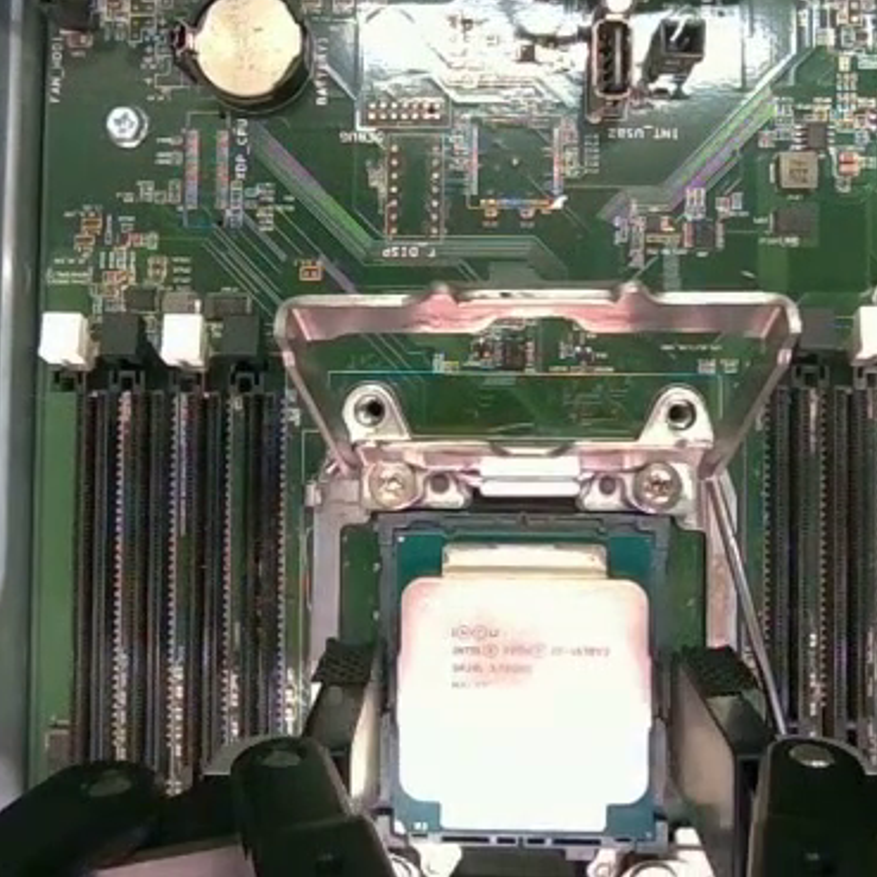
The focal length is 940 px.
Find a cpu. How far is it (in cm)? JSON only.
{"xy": [526, 699], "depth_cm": 16.3}
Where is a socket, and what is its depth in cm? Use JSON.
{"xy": [538, 360], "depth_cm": 17.3}
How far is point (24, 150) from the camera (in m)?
0.17
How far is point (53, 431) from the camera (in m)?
0.17
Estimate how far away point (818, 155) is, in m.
0.17
